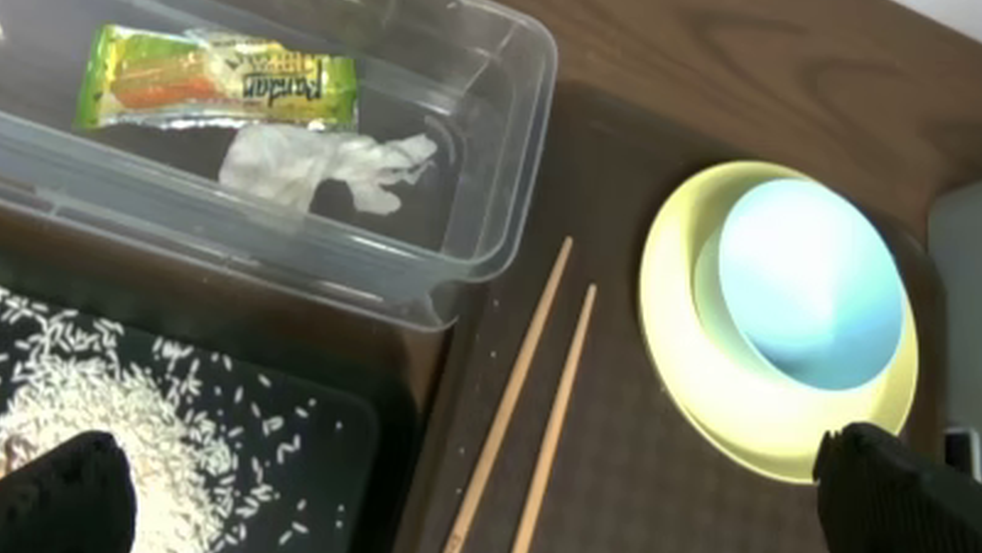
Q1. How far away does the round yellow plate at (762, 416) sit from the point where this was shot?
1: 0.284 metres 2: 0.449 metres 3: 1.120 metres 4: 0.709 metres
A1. 2

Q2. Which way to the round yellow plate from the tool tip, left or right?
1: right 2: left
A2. 1

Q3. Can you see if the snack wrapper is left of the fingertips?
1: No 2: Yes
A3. 2

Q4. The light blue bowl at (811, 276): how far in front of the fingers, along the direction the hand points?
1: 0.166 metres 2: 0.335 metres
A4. 2

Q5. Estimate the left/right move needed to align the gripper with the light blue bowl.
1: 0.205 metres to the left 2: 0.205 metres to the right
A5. 2

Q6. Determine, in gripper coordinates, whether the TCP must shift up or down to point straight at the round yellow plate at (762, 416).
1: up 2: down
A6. 2

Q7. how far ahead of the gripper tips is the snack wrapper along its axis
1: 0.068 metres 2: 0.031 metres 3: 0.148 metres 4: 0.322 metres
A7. 4

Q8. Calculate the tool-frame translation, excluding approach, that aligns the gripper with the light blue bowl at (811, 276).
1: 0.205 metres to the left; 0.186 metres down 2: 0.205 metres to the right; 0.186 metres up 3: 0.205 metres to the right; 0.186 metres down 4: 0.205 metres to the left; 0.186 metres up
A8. 3

